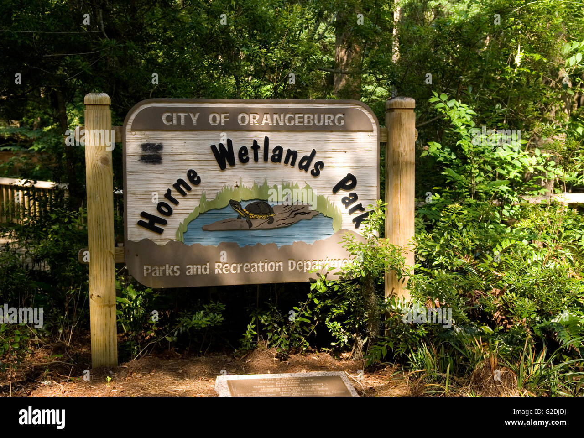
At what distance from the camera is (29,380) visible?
397 centimetres

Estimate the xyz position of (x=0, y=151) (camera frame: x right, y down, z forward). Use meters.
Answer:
(-7.92, -1.83, 14.83)

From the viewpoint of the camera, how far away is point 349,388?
382 centimetres

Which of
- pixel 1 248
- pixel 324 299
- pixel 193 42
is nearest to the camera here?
pixel 324 299

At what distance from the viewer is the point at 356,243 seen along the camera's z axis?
169 inches

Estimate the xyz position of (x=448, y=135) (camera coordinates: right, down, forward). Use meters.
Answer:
(1.73, -0.93, 6.03)

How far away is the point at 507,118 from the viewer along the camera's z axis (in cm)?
672

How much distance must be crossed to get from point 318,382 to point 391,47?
5.15 meters

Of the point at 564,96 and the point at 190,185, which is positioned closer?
the point at 190,185

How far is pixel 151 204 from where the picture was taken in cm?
402

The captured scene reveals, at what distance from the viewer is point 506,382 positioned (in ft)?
12.0

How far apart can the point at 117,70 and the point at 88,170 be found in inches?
92.1

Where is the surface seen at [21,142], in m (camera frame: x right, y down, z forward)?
(-7.54, -2.13, 15.21)

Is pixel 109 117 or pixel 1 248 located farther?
pixel 1 248

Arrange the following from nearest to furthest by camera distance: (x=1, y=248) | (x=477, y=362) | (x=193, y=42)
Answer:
(x=477, y=362), (x=193, y=42), (x=1, y=248)

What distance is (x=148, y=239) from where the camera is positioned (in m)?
4.03

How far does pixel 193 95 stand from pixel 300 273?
2.68m

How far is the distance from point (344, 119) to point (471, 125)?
1.75 meters

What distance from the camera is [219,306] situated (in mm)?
4442

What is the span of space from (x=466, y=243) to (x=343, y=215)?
1.05 metres

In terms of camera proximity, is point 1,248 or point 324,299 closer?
point 324,299

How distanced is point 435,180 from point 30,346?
14.9 ft

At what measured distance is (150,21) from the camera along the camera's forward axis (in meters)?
6.04
